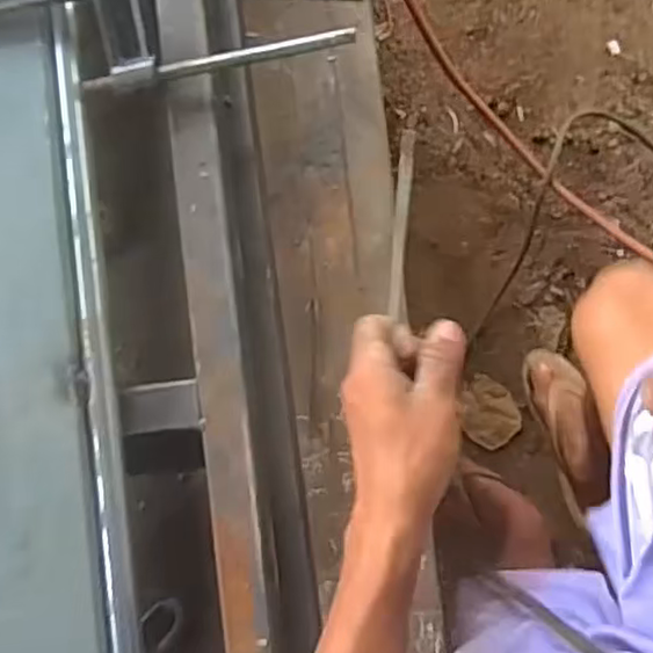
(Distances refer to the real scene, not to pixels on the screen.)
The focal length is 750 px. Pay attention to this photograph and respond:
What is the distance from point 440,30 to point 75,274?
1109 mm

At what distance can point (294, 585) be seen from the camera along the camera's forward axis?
611 millimetres

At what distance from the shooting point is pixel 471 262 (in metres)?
1.418

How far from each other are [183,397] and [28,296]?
0.144m

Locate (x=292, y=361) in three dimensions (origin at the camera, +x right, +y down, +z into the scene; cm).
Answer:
(-3.3, 3.2, 71.3)

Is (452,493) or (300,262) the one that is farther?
(452,493)

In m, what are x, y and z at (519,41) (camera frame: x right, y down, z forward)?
(0.372, -0.555, 1.423)

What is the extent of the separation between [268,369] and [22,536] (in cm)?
22.8

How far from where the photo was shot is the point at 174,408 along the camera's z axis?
23.49 inches

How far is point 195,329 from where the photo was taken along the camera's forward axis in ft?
1.943

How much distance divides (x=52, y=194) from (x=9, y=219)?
0.039 metres

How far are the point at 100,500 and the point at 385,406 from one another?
0.259 m

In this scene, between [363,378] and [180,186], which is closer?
[363,378]

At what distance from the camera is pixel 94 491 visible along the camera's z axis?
1.870ft

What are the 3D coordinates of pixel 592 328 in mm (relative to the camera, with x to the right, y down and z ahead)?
(237, 1, 673)

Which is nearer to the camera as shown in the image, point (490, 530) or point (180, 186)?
point (180, 186)

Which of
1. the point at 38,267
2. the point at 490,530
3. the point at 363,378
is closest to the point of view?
the point at 363,378

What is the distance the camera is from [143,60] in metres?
0.572

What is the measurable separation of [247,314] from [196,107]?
17.5 centimetres

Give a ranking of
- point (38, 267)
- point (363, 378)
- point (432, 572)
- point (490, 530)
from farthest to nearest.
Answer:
point (490, 530)
point (432, 572)
point (38, 267)
point (363, 378)

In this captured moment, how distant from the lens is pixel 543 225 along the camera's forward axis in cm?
140.9

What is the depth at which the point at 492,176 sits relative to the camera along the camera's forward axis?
4.668 ft

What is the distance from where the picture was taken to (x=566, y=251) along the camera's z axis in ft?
4.578
